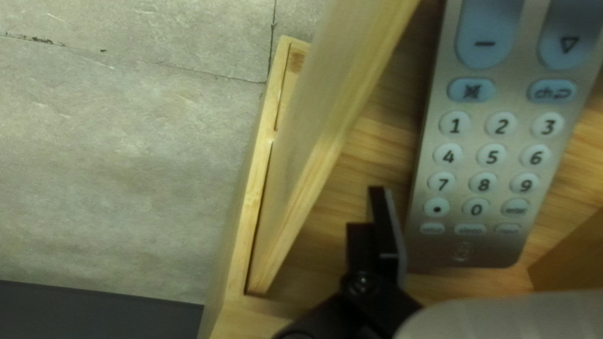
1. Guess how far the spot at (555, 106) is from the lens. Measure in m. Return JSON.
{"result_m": 0.129}
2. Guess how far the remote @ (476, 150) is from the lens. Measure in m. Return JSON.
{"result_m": 0.141}
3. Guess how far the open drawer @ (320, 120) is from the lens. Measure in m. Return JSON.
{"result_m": 0.107}
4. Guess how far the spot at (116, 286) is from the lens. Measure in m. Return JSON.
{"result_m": 0.481}
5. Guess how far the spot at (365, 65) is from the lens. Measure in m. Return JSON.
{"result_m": 0.090}
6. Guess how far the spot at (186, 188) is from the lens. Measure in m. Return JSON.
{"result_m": 0.355}
